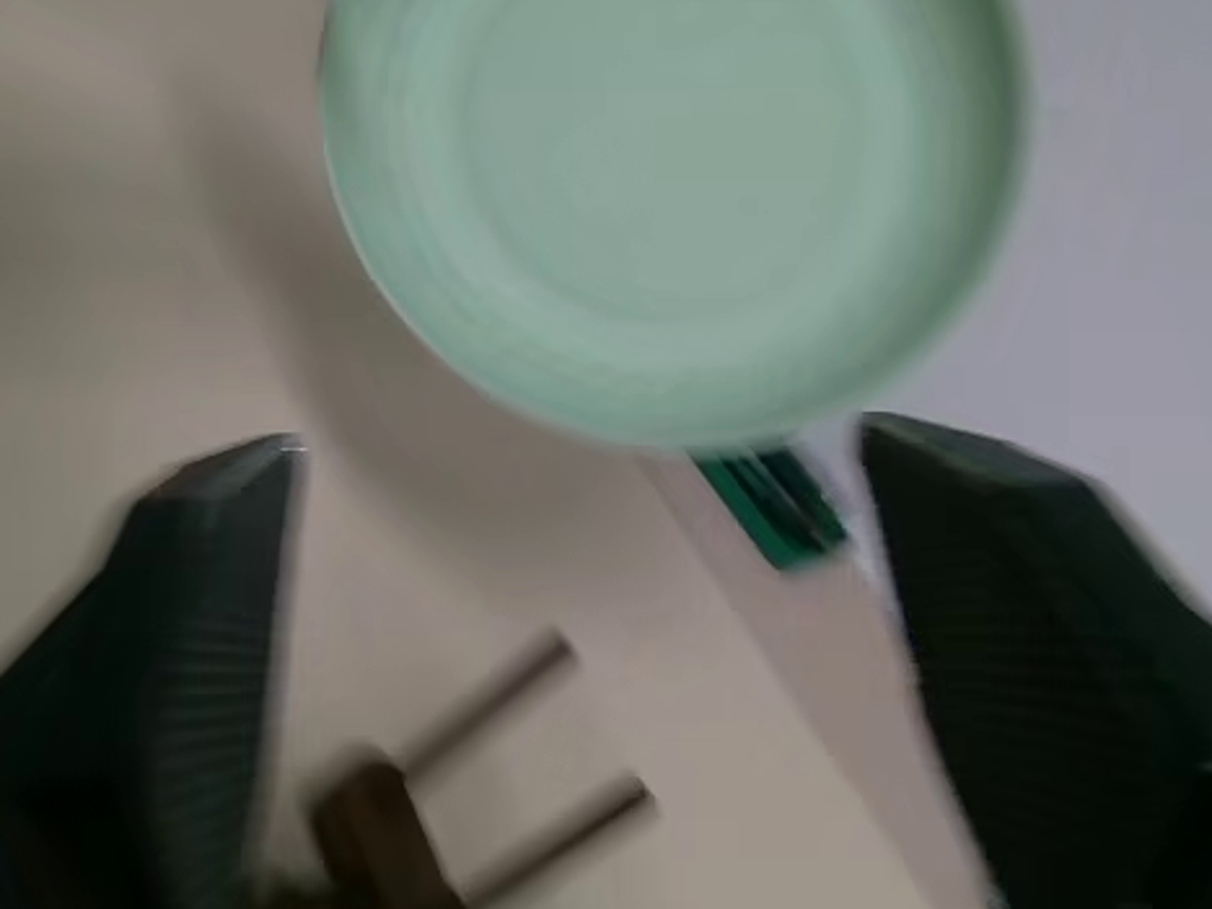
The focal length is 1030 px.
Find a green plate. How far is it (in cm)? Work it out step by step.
Pixel: (677, 73)
Opposite edges: (325, 116), (1021, 116)
Size in pixels = 1021 − 325 = 696 px
Real size ≈ 21.1 cm
Depth = focal length × real size ÷ size in pixels = 1030 × 21.1 ÷ 696 = 31.2 cm
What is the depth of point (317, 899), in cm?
26.8
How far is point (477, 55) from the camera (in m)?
0.332
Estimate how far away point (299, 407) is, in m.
0.396
